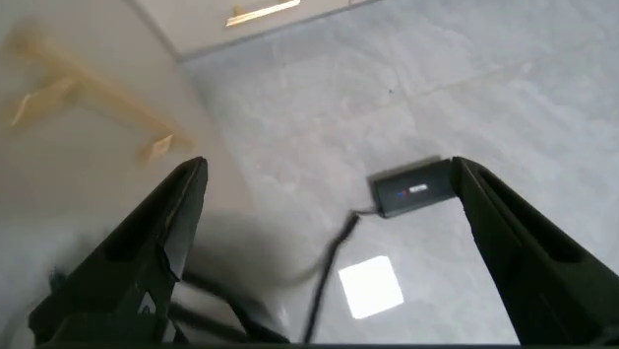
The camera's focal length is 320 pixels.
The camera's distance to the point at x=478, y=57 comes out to 33.3 inches.
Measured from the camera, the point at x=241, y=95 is 32.3 inches away.
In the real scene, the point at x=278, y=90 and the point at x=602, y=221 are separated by 34.0 inches, point to point.
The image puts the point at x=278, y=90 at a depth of 32.7 inches.
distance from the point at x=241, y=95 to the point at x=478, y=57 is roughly 24.8 inches
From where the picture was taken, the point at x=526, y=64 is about 33.1 inches away.
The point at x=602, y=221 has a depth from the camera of 30.9 inches.
